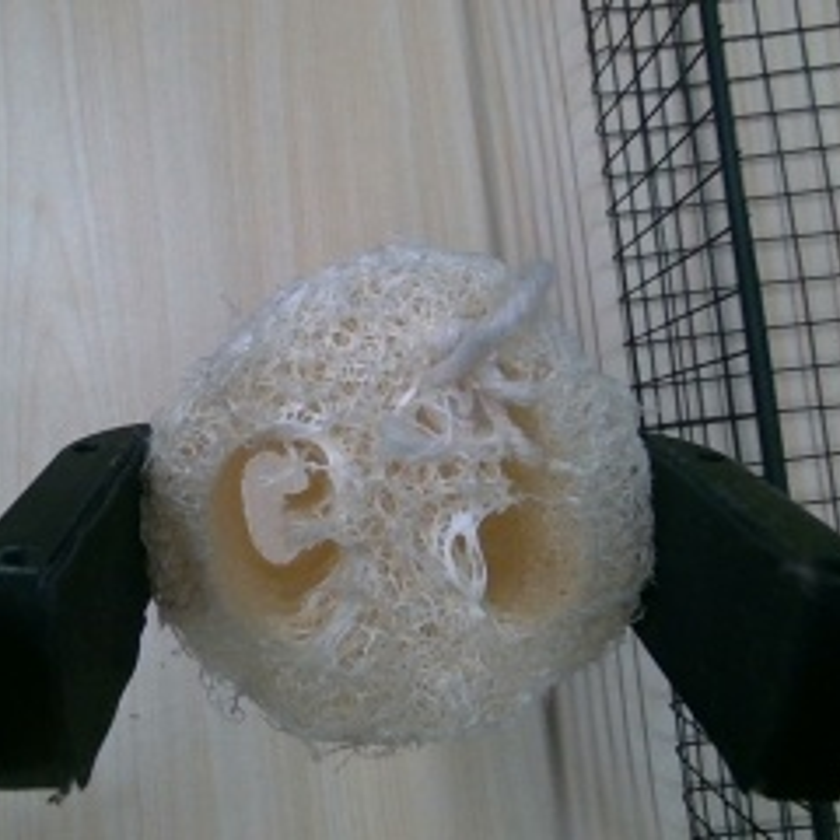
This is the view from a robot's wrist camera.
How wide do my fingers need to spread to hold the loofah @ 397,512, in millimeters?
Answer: 52 millimetres
